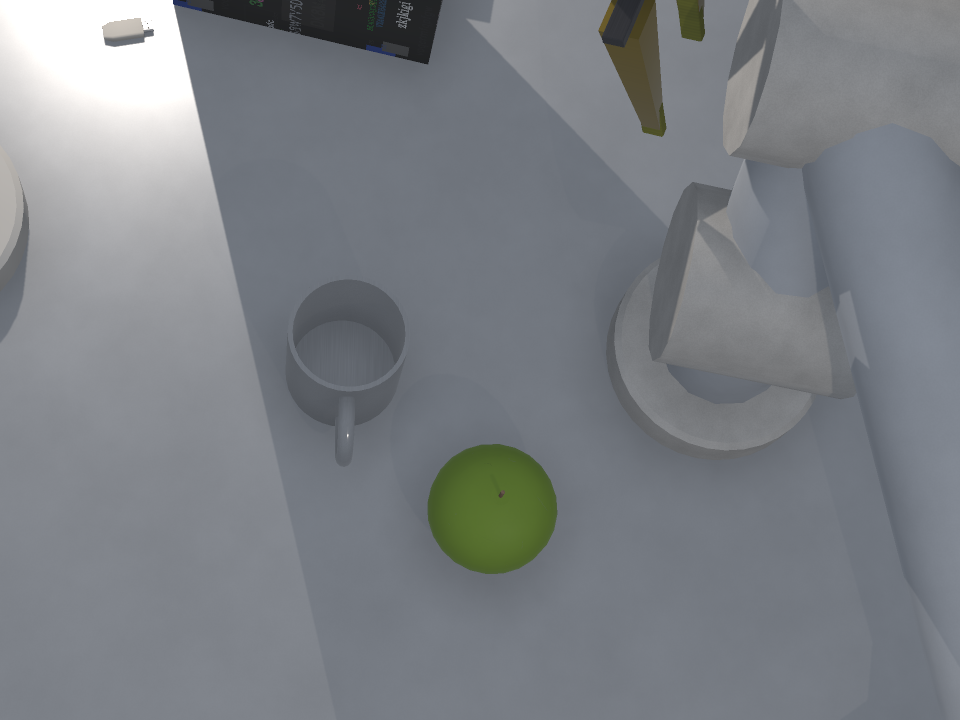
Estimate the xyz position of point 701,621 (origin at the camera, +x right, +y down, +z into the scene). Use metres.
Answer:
(0.143, 0.169, 1.071)

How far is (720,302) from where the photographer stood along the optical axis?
940 mm

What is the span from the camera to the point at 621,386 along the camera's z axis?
108.8 cm

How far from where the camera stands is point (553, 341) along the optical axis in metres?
1.11

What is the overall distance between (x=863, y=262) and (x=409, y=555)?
36.4 cm

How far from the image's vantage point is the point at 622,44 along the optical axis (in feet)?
2.66

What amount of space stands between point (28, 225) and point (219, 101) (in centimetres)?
15.5

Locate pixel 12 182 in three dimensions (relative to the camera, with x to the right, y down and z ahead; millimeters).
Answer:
(-299, -114, 1062)

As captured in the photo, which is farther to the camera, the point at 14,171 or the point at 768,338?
the point at 14,171

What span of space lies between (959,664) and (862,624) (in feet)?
0.80

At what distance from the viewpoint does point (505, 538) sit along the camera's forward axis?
3.285ft

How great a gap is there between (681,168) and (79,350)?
16.94 inches

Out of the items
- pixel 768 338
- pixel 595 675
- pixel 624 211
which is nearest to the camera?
pixel 768 338

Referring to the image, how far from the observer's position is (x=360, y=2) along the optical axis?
1.10 meters

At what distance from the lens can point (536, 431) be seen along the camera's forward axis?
3.592 ft

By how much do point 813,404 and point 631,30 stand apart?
394 mm

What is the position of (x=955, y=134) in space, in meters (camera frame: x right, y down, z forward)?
(0.242, -0.115, 0.844)

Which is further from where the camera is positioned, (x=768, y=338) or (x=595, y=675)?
(x=595, y=675)

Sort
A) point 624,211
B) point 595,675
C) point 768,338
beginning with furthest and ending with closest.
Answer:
point 624,211 > point 595,675 > point 768,338

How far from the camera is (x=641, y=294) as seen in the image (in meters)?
1.09

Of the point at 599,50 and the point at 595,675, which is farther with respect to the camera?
the point at 599,50

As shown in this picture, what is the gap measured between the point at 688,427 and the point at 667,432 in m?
0.01

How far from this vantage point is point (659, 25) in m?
1.20
